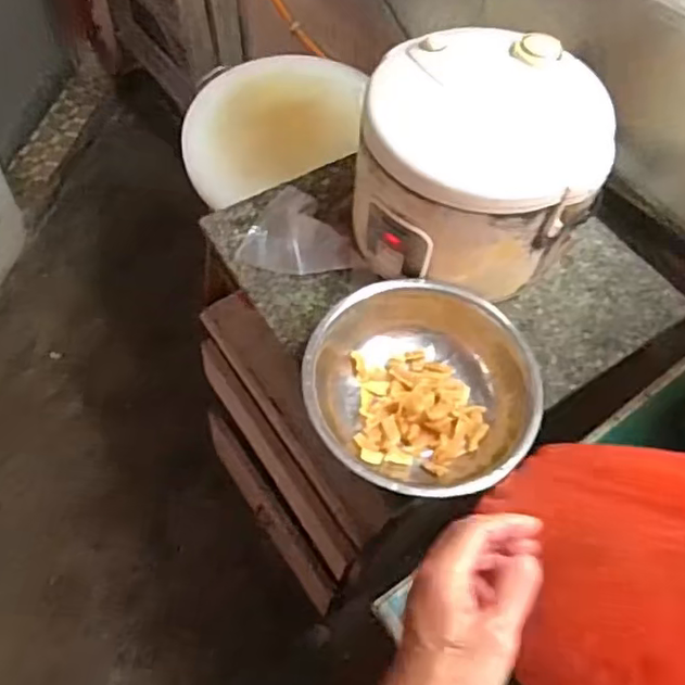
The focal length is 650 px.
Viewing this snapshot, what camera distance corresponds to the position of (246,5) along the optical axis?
5.024 ft

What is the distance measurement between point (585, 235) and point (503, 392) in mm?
310

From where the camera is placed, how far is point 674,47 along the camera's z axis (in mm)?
871

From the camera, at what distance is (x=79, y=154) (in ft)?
6.121

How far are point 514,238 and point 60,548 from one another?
1.277 metres

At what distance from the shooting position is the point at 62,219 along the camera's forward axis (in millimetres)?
1789

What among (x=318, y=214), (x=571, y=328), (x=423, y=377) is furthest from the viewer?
(x=318, y=214)

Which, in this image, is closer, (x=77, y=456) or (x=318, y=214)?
(x=318, y=214)

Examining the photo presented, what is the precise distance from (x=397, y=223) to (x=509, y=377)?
0.665 feet

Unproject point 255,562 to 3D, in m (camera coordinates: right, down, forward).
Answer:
(-0.188, 0.468, 1.454)

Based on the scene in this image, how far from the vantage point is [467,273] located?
72.4 cm

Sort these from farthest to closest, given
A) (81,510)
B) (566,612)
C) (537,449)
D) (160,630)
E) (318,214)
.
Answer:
(81,510) → (160,630) → (318,214) → (537,449) → (566,612)

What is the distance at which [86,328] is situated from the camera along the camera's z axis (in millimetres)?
1656

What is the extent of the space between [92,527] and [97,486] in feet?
0.319

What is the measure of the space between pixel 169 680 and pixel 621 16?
4.611 feet

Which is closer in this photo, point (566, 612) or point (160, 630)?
point (566, 612)

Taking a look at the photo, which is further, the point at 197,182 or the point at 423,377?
the point at 197,182

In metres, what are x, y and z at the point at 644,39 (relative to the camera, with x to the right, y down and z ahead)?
(0.421, -0.424, 0.885)

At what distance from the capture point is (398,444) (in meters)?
0.711

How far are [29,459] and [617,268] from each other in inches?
53.57

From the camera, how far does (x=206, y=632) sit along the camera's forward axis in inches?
55.18

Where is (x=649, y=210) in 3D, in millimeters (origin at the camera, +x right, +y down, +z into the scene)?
(411, -180, 873)

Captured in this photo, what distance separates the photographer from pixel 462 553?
1.435 ft
